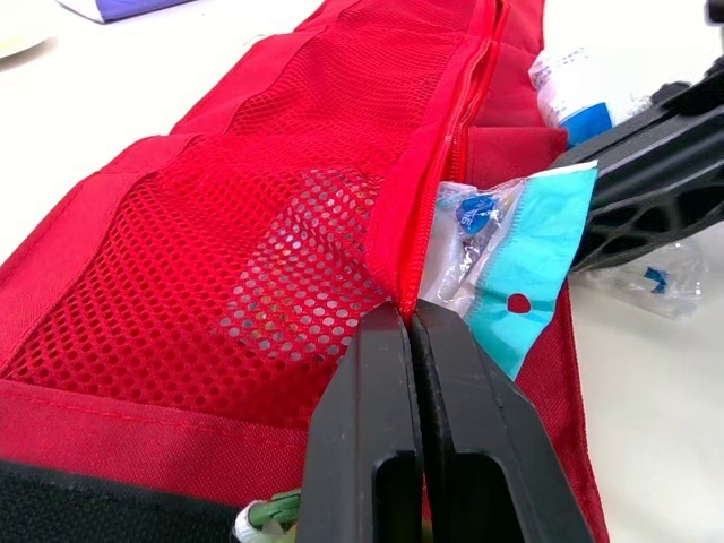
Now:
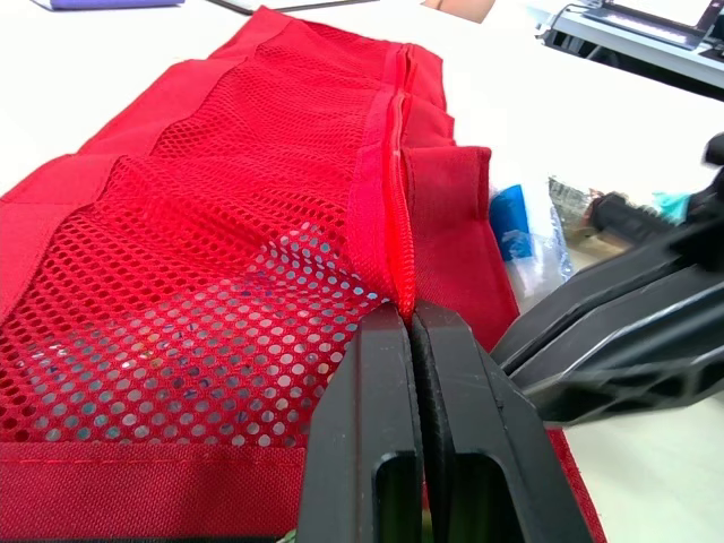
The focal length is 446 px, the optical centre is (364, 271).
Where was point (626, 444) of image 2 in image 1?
[707, 380]
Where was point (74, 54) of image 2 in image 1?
[120, 56]
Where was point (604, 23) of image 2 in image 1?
out of view
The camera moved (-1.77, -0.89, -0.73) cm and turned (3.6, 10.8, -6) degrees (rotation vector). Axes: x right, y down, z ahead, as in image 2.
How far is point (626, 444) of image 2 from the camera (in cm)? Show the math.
Match in image 1: (707, 380)
Lens distortion: small
Without the rotation = (707, 380) rotated by (-3.6, -10.8, 6) degrees = (581, 424)
Disparity in x = 581 − 626 = -45 px
Pixels from centre = 581 − 364 = 217 px
Depth = (focal length × move right − pixels from centre × move ahead) ÷ disparity = (446 × (-1.77) − 217 × (-0.73)) ÷ (-45) = (-789.42 − (-158.41)) ÷ (-45) = -631.01 ÷ (-45) = 14.0 cm
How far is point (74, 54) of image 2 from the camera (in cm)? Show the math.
Match in image 1: (120, 56)
Lens distortion: small
Without the rotation = (120, 56) rotated by (-3.6, -10.8, 6) degrees = (34, 34)
Disparity in x = 34 − 74 = -40 px
Pixels from centre = 34 − 364 = -330 px
Depth = (focal length × move right − pixels from centre × move ahead) ÷ disparity = (446 × (-1.77) − (-330) × (-0.73)) ÷ (-40) = (-789.42 − 240.9) ÷ (-40) = -1030.32 ÷ (-40) = 25.8 cm
